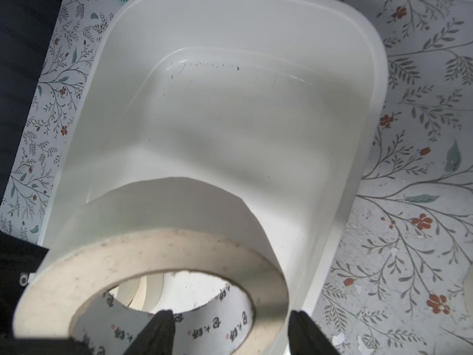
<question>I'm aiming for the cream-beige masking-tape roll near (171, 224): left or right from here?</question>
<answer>left</answer>
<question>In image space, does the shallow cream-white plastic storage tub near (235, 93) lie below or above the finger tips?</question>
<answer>above</answer>
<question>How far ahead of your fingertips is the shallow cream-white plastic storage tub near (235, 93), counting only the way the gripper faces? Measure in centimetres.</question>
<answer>27.5 centimetres</answer>
